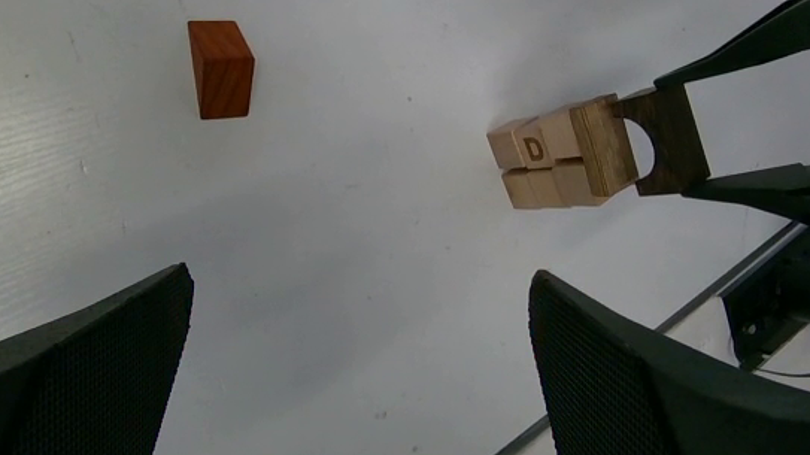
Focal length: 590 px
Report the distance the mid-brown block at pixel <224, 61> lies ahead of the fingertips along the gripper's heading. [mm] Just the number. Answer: 189
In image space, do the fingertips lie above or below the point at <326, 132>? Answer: below
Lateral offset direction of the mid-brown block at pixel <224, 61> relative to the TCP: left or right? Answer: left
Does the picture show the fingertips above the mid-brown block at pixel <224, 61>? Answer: no
